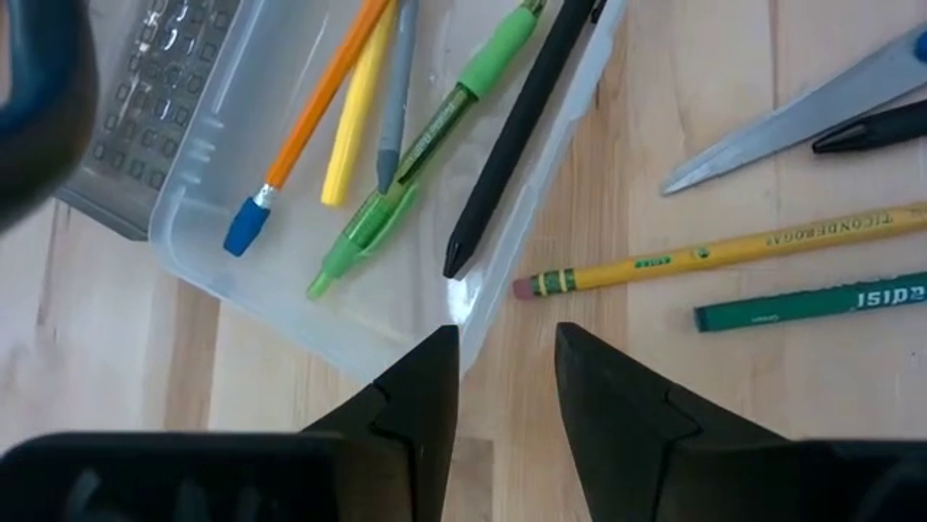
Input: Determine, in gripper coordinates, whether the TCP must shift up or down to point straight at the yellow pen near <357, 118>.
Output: up
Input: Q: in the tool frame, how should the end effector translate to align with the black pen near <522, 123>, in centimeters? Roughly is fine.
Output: right: 1 / up: 5
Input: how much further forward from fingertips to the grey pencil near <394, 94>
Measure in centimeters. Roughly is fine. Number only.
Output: 9
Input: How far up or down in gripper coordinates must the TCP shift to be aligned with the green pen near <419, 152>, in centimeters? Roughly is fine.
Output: up: 4
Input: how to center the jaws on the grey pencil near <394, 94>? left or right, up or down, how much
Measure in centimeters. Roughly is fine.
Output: left: 4 / up: 6
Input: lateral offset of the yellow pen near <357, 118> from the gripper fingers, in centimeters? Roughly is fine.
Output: left: 5
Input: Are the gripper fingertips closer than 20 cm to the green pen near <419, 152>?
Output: yep
